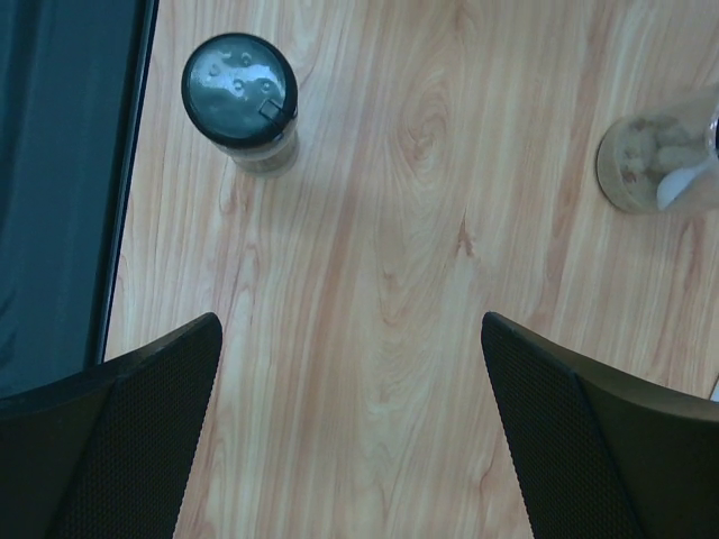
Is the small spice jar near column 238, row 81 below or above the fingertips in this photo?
Above.
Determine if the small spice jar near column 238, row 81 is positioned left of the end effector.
Yes.
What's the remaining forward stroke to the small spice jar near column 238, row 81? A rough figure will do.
Approx. 0.07m.
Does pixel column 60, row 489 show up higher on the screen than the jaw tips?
No.
